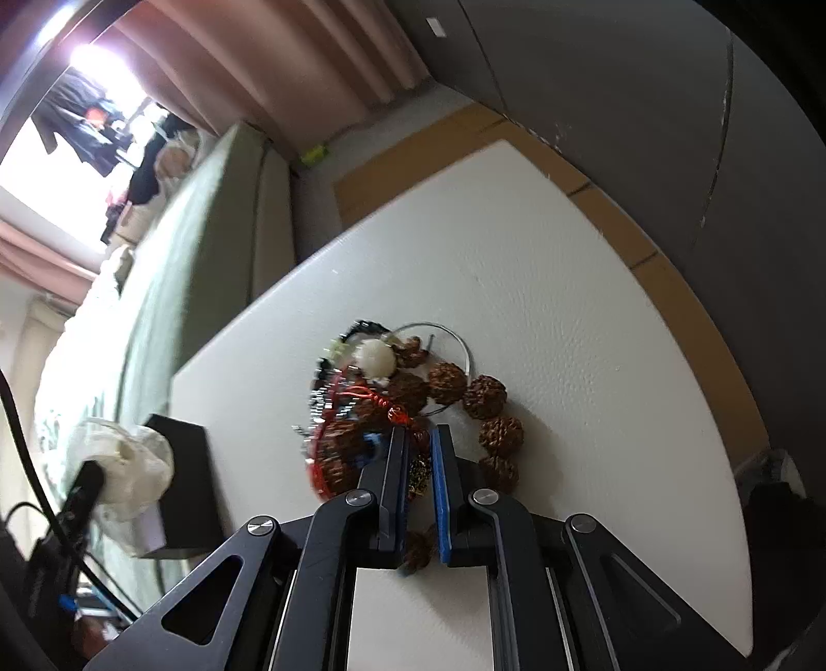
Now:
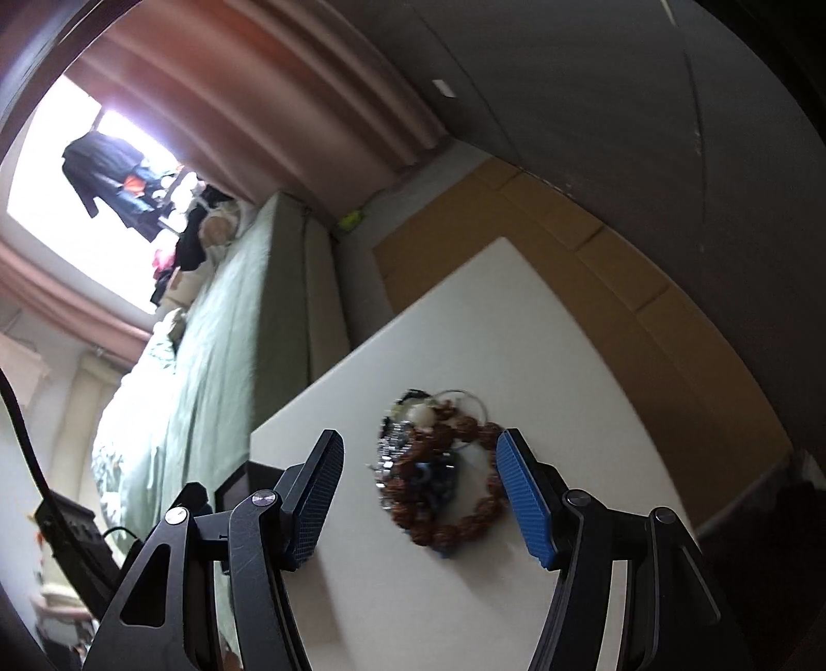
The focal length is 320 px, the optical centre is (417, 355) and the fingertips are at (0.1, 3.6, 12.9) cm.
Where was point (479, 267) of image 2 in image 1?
[462, 173]
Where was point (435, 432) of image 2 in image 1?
[394, 385]
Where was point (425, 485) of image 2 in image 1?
[375, 467]
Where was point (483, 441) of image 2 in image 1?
[467, 405]
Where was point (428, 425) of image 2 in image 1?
[383, 373]
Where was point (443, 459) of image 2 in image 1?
[405, 428]
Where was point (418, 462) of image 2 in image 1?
[365, 433]
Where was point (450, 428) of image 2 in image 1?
[421, 380]
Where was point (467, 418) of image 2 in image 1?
[447, 366]
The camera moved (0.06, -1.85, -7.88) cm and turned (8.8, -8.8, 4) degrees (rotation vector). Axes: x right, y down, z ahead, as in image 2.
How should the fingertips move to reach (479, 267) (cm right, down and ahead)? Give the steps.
Same point in image 1: (462, 173)
Lens distortion: too large to triangulate
Depth by eye ≈ 27.6 cm
Right of the camera ≈ 5.5 cm
Down from the camera ≈ -7.9 cm
From the fingertips = (right, down, depth) − fingertips = (5.5, -7.9, 27.6) − (0.1, 3.6, 12.9) = (5.4, -11.5, 14.7) cm
Is that point where the fingertips would close? no
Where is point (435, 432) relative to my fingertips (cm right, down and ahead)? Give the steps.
Same point in image 1: (394, 385)
Lens distortion: small
Corrected for the turn = (394, 385) rotated by (-8.8, 8.8, -4) degrees = (447, 436)
Shift in x = 447 − 435 = 12 px
Pixels from centre = 447 − 417 = 30 px
Depth = (focal length × move right − pixels from centre × move ahead) / shift = (320 × 0.06 − 30 × (-7.88)) / 12 = (19.2 − (-236.4)) / 12 = 255.6 / 12 = 21.3 cm
Right of the camera = (x − centre x) × depth / focal length = (435 − 417) × 21.3 / 320 = 1.2 cm
Down from the camera = (y − centre y) × depth / focal length = (432 − 355) × 21.3 / 320 = 5.1 cm
From the fingertips = (right, down, depth) − fingertips = (1.2, 5.1, 21.3) − (0.1, 3.6, 12.9) = (1.1, 1.5, 8.4) cm
Is that point where the fingertips would close? no
